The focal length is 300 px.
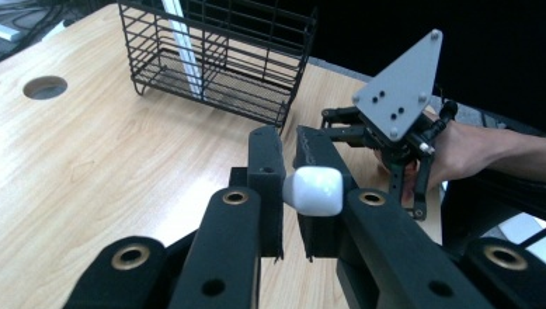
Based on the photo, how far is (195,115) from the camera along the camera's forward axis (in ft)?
1.296

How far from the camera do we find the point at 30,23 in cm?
152.9

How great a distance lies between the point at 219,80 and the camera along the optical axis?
1.464 ft

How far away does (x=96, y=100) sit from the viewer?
1.261 ft

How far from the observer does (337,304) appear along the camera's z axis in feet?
0.883

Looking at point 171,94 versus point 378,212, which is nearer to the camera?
point 378,212

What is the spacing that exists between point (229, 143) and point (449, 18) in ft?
3.357

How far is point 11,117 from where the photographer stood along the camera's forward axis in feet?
1.132

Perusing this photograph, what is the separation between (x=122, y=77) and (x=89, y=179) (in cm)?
17.6

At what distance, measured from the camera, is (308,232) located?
86 mm

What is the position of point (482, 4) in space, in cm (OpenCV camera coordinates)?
(66.2, -47.4, 97.5)

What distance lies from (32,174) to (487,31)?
1281 millimetres

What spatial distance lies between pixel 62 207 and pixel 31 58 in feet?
0.882

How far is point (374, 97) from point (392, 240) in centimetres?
21.7

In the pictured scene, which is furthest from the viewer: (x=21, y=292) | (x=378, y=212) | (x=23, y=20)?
(x=23, y=20)

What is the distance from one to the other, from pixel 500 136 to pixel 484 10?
2.969 ft

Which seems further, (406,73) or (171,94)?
(171,94)

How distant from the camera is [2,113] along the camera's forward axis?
0.347m

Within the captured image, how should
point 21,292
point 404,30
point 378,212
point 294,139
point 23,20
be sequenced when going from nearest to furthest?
point 378,212 < point 21,292 < point 294,139 < point 404,30 < point 23,20

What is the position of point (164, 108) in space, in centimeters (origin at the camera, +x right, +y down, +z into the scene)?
(-14.2, -6.0, 39.5)

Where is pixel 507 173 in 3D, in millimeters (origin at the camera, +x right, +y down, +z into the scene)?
(277, 22, 363)

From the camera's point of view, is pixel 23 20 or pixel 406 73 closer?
pixel 406 73

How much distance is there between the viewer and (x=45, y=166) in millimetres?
310
